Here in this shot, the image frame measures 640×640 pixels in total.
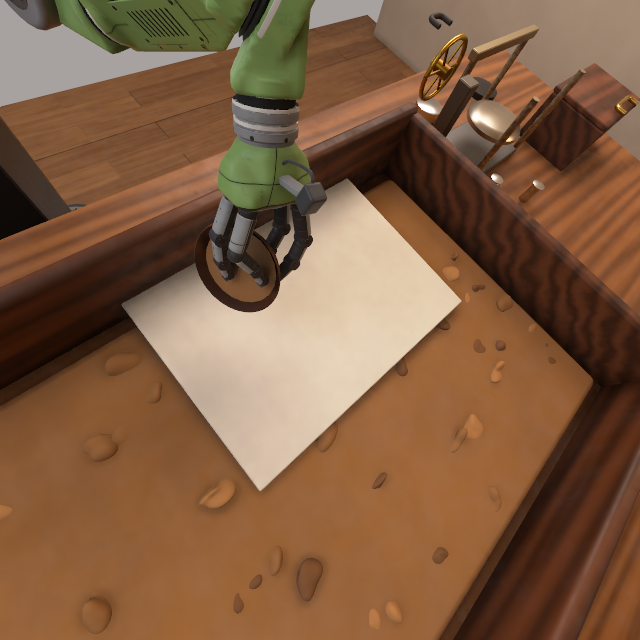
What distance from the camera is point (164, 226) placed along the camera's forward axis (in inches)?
16.16

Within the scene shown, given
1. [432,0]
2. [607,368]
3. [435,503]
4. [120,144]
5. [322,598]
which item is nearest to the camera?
[322,598]

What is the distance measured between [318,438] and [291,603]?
0.195 meters

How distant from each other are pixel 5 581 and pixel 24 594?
1.01 inches

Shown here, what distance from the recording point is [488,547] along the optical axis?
1.511ft

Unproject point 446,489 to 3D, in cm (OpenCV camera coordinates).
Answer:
(19.5, 26.1, 47.8)

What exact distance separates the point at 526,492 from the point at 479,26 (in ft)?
8.671

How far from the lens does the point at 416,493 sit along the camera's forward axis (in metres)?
0.467

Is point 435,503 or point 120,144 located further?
point 120,144

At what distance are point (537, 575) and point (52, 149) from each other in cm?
220.8

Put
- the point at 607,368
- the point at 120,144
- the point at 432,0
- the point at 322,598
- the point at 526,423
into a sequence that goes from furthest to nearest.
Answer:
1. the point at 432,0
2. the point at 120,144
3. the point at 607,368
4. the point at 526,423
5. the point at 322,598

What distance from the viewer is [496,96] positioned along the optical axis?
1.048m

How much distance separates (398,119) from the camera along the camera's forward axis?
0.605 meters

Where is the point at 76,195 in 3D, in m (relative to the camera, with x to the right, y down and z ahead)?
(-1.104, -0.564, 1.409)

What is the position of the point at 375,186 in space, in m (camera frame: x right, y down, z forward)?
(0.131, -0.316, 0.735)

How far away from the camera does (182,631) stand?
0.358m

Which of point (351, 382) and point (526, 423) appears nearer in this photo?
point (351, 382)

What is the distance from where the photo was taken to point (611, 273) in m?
0.835

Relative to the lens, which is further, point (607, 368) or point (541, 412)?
point (607, 368)

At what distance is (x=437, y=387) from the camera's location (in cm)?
53.9

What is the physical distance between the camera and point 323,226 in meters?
0.588

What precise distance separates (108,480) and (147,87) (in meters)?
2.138

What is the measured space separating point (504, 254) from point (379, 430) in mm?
454
